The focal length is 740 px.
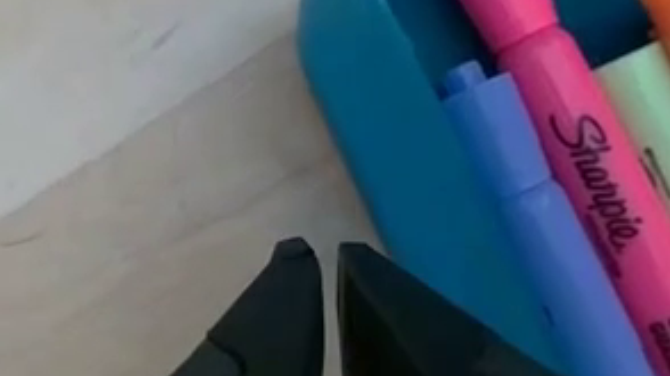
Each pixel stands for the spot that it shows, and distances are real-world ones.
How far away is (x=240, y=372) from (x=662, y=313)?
11.1 cm

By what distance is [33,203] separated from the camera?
147 mm

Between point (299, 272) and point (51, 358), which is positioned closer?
point (299, 272)

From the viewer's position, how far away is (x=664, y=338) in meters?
0.153

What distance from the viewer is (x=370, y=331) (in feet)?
0.285

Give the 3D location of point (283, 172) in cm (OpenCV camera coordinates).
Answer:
(-1.2, -0.4, 16.1)

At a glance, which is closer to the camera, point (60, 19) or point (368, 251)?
point (368, 251)

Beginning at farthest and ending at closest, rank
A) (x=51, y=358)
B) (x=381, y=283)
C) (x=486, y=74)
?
(x=486, y=74), (x=51, y=358), (x=381, y=283)

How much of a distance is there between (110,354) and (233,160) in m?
0.047

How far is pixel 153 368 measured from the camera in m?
0.149

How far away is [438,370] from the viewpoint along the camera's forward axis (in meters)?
0.069

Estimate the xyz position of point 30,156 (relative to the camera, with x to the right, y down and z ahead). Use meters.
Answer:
(-0.064, -0.007, 0.148)

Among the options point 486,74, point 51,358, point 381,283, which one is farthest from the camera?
point 486,74

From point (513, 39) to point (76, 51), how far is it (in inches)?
3.64

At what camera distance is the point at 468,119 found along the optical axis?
15.3 centimetres

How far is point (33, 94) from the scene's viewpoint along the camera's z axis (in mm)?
149

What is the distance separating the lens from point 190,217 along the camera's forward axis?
15.5 cm

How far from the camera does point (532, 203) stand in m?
0.152

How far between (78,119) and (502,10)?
0.301 ft

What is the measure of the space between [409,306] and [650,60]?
0.098 m

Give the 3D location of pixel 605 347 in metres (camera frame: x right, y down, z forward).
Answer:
(0.051, 0.030, 0.150)

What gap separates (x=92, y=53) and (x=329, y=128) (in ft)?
0.176
